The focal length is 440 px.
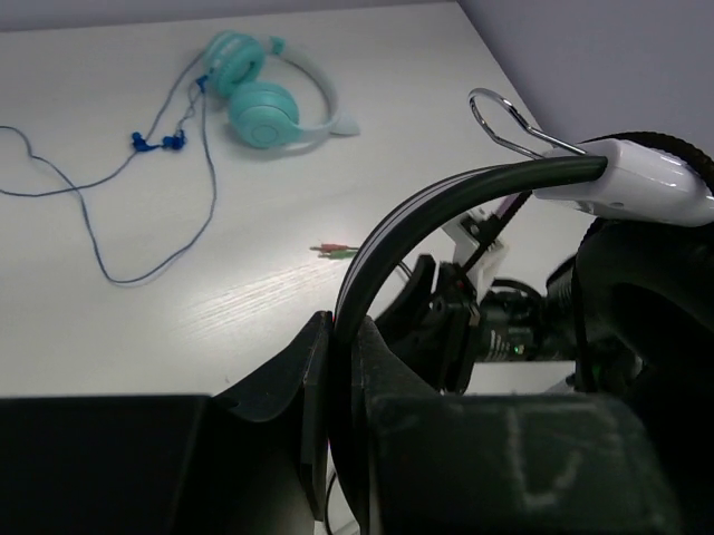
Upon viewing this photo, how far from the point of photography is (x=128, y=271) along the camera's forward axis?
47.4 cm

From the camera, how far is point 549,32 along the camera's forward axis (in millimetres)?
740

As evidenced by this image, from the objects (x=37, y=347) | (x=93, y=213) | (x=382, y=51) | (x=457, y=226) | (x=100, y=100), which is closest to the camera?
(x=457, y=226)

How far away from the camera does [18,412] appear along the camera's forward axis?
1.32 inches

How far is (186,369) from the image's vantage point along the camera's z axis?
1.501ft

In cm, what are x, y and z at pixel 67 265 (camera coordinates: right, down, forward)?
(-30.9, -0.9, 45.6)

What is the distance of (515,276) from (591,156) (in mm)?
563

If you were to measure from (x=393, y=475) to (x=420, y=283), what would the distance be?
33.2 centimetres

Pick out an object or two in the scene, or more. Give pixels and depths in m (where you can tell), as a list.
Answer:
- thin blue cable [84,210]
- black headband [386,240]: 0.114 m
- green plug [340,255]: 0.564 m

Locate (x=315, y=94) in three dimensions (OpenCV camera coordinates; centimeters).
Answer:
(-6.7, -26.9, 65.0)

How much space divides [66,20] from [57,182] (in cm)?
23.6

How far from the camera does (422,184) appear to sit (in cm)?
65.4

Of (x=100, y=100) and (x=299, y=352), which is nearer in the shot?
(x=299, y=352)

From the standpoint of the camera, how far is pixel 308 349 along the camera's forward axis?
0.108 metres

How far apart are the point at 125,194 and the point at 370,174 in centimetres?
32.0

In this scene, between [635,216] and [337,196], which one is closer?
[635,216]

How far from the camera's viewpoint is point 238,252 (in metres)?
0.524

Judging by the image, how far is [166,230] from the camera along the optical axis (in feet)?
1.657
